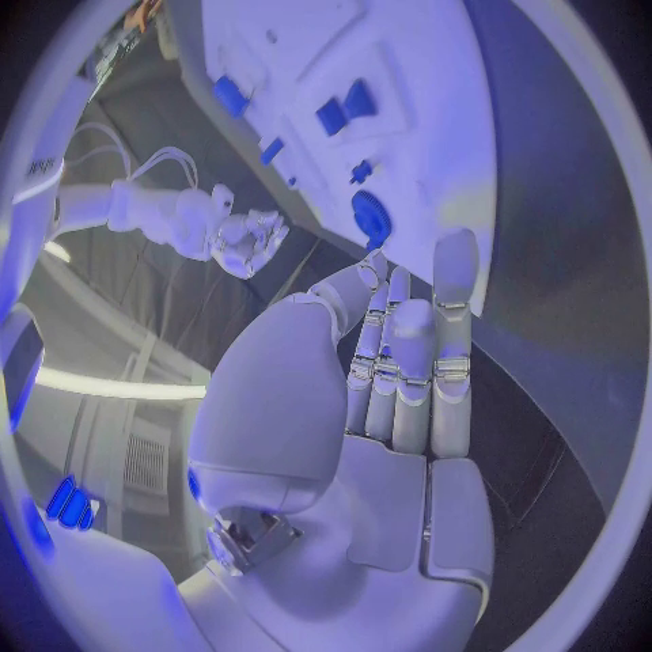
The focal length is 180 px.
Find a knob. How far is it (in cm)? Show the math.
Pixel: (370, 219)
Endpoints: (360, 191), (382, 241)
Span in the image = √((382 − 360)² + (241 − 191)²) = 55 px
True span ≈ 5.2 cm
Depth = focal length × true span ÷ span in the image = 180 × 5.2 ÷ 55 = 17.0 cm
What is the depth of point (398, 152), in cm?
11.1
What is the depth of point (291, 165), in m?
0.263
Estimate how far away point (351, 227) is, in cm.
27.2
